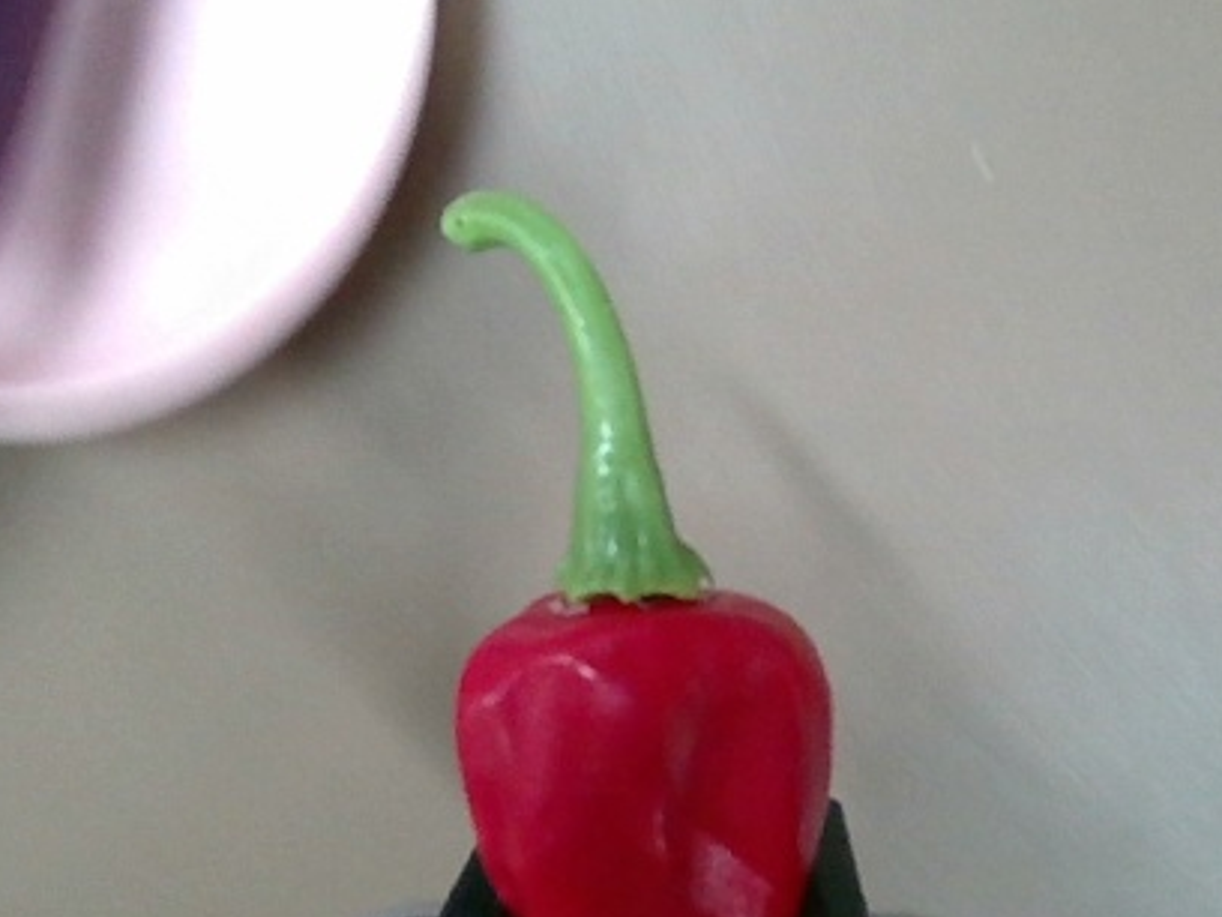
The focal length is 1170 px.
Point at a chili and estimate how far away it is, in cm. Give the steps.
Pixel: (645, 834)
Endpoints: (461, 686), (826, 678)
Size in the image = sqrt((826 - 461)^2 + (686 - 678)^2) = 365 px
Physical size ≈ 4.0 cm
Depth = focal length * physical size / size in the image = 1170 * 4.0 / 365 = 12.8 cm
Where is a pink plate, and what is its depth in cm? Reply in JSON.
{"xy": [229, 127], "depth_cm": 26.2}
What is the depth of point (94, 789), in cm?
29.4
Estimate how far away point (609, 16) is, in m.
0.26
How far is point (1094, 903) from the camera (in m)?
0.29
